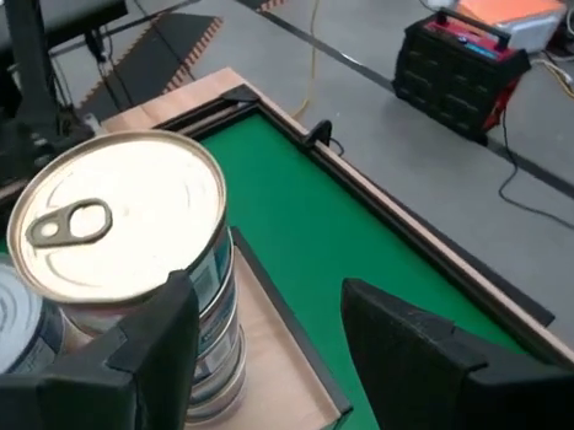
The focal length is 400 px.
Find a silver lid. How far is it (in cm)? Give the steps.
Location: (121, 209)
Opposite edges: (27, 281), (206, 152)
Size in the image = √((206 - 27)² + (281 - 152)²) = 221 px
True size ≈ 8.4 cm
Distance = focal length · true size / size in the image = 400 · 8.4 / 221 = 15.2 cm
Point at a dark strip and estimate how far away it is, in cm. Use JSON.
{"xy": [338, 398], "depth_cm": 31.0}
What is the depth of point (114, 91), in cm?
234.9
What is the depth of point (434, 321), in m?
0.077
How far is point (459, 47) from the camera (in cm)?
179.9
